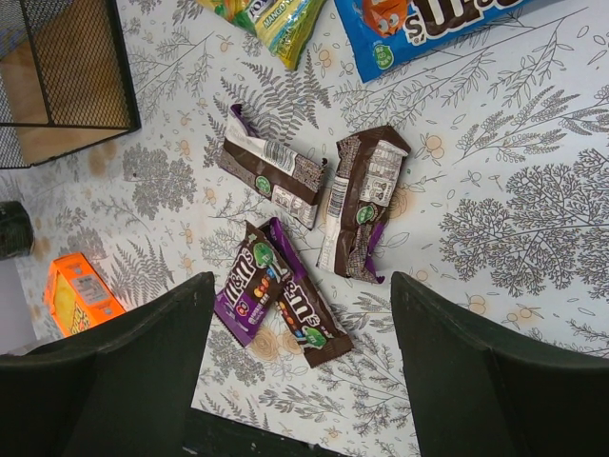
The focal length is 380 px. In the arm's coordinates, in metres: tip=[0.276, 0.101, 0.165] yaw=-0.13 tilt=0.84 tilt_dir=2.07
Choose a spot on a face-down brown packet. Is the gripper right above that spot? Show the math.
Face-down brown packet: pixel (282, 175)
Spot straight below the gripper: (418, 220)
Error right in the image ≈ -0.109 m
Error up in the image ≈ 0.029 m
Image right, in the arm's axes = (cos(yaw), sin(yaw)) = (cos(-0.13), sin(-0.13)) = (0.992, -0.130)
Image up, in the arm's axes = (-sin(yaw), cos(yaw)) = (0.130, 0.992)
Move = error right * image right + error up * image up = -0.109 * (0.992, -0.130) + 0.029 * (0.130, 0.992) = (-0.104, 0.043) m
New position = tip + move = (0.276, 0.101) + (-0.104, 0.043) = (0.172, 0.144) m
Distance to move = sqrt((-0.104)^2 + 0.043^2) = 0.113 m
Lined up (within 0.02 m)? 0.113 >= 0.02, so no
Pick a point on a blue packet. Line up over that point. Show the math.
Blue packet: pixel (390, 32)
Spot straight below the gripper: (418, 220)
Error right in the image ≈ -0.018 m
Error up in the image ≈ 0.124 m
Image right, in the arm's axes = (cos(yaw), sin(yaw)) = (cos(-0.13), sin(-0.13)) = (0.992, -0.130)
Image up, in the arm's axes = (-sin(yaw), cos(yaw)) = (0.130, 0.992)
Move = error right * image right + error up * image up = -0.018 * (0.992, -0.130) + 0.124 * (0.130, 0.992) = (-0.002, 0.125) m
New position = tip + move = (0.276, 0.101) + (-0.002, 0.125) = (0.274, 0.226) m
Distance to move = sqrt((-0.002)^2 + 0.125^2) = 0.125 m
Already lined up (within 0.02 m)? 0.125 >= 0.02, so no
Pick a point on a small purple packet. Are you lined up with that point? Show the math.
Small purple packet: pixel (259, 275)
Spot straight below the gripper: (418, 220)
Error right in the image ≈ -0.132 m
Error up in the image ≈ -0.061 m
Image right, in the arm's axes = (cos(yaw), sin(yaw)) = (cos(-0.13), sin(-0.13)) = (0.992, -0.130)
Image up, in the arm's axes = (-sin(yaw), cos(yaw)) = (0.130, 0.992)
Move = error right * image right + error up * image up = -0.132 * (0.992, -0.130) + (-0.061) * (0.130, 0.992) = (-0.139, -0.043) m
New position = tip + move = (0.276, 0.101) + (-0.139, -0.043) = (0.137, 0.058) m
Distance to move = sqrt((-0.139)^2 + (-0.043)^2) = 0.145 m
Lined up (within 0.02 m)? 0.145 >= 0.02, so no
